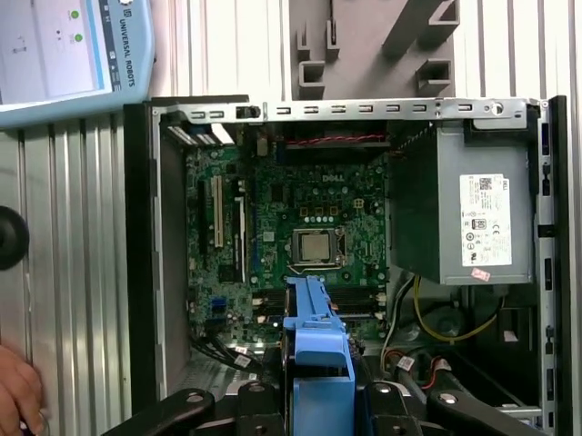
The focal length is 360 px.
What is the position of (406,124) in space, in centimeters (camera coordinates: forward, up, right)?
(31.9, 8.6, 10.2)

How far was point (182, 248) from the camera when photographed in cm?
42.2

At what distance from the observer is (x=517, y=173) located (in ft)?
0.990

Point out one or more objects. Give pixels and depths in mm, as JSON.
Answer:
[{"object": "motherboard", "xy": [300, 228], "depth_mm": 440}]

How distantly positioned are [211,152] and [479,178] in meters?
0.296

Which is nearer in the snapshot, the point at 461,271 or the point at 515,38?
the point at 461,271

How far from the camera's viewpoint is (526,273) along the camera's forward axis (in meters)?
0.302

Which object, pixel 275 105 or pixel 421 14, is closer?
pixel 275 105

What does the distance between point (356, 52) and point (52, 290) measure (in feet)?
1.620

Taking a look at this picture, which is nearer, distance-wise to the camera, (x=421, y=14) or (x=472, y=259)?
(x=472, y=259)

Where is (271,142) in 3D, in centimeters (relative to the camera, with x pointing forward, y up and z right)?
(42.1, 9.3, -2.3)

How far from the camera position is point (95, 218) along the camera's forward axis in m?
0.457

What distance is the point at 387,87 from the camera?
17.87 inches

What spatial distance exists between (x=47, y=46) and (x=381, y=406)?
0.526 m

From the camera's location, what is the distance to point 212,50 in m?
0.456

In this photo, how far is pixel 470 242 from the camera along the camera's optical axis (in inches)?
11.91

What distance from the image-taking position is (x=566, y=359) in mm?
289

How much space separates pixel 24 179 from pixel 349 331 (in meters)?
0.456
